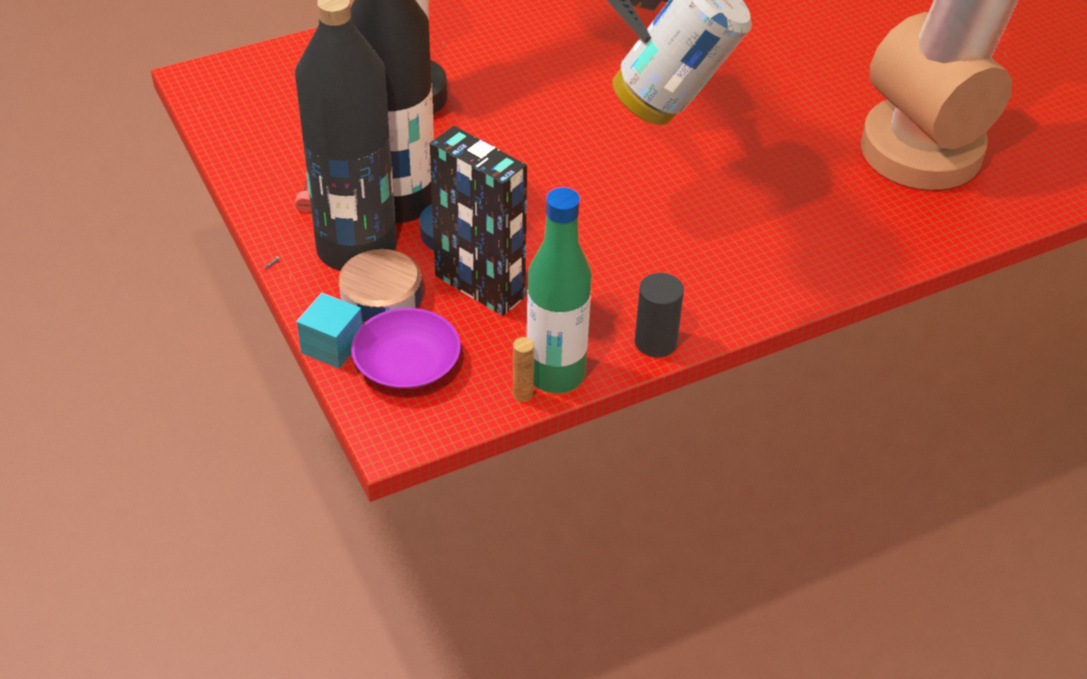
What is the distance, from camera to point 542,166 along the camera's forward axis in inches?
68.11

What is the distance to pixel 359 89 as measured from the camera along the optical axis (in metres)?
1.436

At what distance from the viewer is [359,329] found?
151.0cm

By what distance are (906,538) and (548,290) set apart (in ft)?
3.918

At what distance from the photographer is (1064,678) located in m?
2.204

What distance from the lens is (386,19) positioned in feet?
4.855

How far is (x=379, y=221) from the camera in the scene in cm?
156.5

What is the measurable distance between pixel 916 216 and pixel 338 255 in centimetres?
64.7

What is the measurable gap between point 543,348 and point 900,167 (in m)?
0.522

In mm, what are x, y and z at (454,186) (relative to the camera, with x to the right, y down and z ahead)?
(-88, -152, 1483)

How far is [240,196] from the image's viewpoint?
1683 mm

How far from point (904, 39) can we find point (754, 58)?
0.258 metres

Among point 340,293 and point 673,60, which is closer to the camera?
point 673,60

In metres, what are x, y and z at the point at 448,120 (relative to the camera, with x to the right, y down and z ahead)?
(-0.113, -0.262, 1.786)

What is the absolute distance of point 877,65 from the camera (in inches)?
66.65

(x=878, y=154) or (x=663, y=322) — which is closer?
(x=663, y=322)

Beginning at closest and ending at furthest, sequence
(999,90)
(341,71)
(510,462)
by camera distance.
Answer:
(341,71)
(999,90)
(510,462)

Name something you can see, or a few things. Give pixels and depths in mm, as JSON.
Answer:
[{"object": "jar", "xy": [679, 56], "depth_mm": 1314}, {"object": "bottle", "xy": [560, 298], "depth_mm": 1392}]
